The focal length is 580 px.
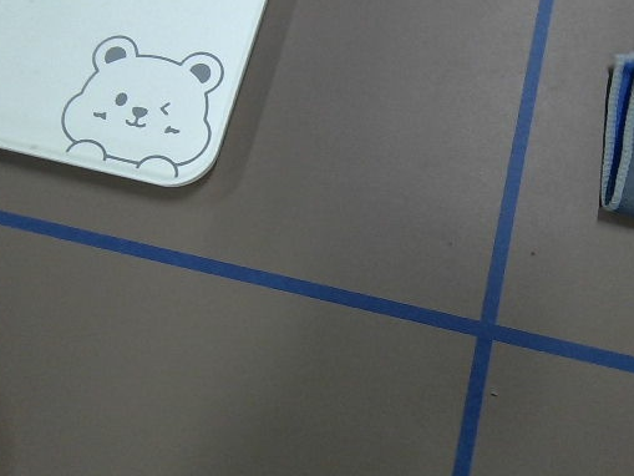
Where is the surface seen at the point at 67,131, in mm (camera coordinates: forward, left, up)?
(436, 185, 79)

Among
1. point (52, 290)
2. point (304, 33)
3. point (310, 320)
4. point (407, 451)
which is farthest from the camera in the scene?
point (304, 33)

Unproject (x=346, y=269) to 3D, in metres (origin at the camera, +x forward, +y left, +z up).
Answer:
(0.389, -0.020, -0.021)

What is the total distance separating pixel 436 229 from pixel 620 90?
0.16 meters

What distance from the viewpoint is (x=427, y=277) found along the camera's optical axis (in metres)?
0.38

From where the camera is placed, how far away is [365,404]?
1.206 feet

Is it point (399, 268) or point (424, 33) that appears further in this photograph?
point (424, 33)

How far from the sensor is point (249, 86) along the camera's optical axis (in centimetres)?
43.1

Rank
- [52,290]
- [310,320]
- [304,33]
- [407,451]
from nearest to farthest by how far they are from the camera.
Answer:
[407,451], [310,320], [52,290], [304,33]

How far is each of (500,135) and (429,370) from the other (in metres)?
0.17

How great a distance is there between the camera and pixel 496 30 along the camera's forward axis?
419 millimetres

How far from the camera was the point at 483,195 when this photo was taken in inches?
15.38

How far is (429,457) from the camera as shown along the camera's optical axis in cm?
35.6

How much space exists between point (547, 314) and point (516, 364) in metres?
0.04

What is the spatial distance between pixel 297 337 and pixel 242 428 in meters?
0.07

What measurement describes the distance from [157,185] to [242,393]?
159mm

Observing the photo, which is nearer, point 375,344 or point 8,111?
point 375,344

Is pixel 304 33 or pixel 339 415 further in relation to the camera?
pixel 304 33

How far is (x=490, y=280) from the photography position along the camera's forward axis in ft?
1.24

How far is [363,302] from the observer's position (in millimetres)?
383

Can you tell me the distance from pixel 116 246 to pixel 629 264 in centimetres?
34.8

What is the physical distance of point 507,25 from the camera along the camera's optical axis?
1.376 feet

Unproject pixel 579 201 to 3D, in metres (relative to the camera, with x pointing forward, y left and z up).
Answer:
(0.382, -0.178, 0.025)
